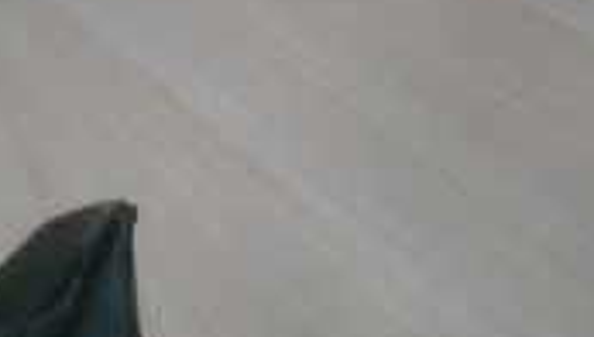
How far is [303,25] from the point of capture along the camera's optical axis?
20.0 centimetres

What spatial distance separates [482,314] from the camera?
0.482 ft

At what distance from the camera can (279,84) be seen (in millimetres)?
189

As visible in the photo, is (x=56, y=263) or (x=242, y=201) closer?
(x=56, y=263)

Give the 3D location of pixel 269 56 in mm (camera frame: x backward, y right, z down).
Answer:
(-195, -7, -29)

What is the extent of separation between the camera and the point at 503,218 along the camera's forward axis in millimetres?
159

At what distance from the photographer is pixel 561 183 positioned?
162 millimetres

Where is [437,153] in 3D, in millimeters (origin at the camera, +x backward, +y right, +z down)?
(-171, 32, -3)

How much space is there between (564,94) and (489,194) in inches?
1.33

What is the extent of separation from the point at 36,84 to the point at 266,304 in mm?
92

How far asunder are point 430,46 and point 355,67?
0.02m

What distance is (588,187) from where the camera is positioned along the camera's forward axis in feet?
0.53

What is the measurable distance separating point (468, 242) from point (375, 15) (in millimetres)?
72

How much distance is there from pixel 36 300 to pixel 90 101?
5.06 inches

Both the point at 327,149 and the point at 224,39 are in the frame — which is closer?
the point at 327,149

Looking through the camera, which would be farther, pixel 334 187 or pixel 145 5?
pixel 145 5

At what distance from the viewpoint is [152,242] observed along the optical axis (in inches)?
6.57

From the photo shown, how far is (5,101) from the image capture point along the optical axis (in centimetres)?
19.8

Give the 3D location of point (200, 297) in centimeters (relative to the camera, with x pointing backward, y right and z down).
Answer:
(-15.7, -2.0, 2.7)

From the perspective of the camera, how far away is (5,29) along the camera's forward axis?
0.21 m

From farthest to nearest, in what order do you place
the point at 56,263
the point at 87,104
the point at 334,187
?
the point at 87,104, the point at 334,187, the point at 56,263

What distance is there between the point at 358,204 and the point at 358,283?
0.02 meters

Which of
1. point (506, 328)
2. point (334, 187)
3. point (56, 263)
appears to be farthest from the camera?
point (334, 187)
